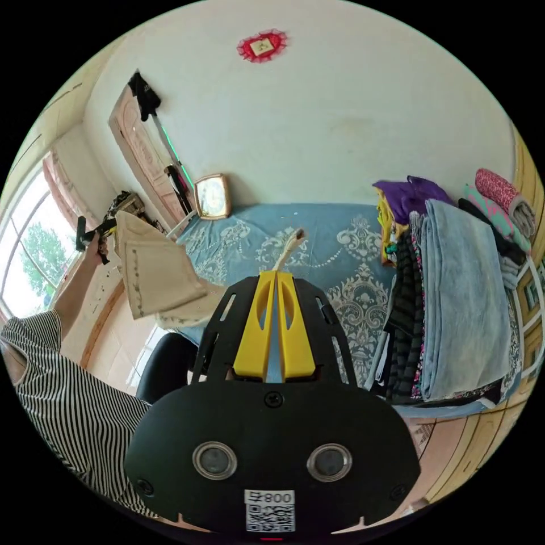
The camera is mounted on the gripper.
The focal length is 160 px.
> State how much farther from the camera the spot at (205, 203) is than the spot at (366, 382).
90.3 cm
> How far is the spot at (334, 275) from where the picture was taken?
63.4 cm
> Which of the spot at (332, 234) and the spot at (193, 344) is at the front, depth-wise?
The spot at (193, 344)
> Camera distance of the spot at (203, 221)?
134.4 cm
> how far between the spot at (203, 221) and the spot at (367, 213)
133.8 cm
